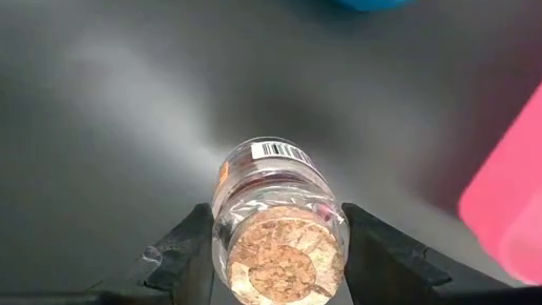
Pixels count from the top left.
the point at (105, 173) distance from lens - 258 mm.
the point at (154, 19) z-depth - 240 mm.
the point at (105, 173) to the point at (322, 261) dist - 222 mm.
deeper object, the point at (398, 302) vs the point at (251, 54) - The point at (251, 54).
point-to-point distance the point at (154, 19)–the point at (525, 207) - 259 mm.
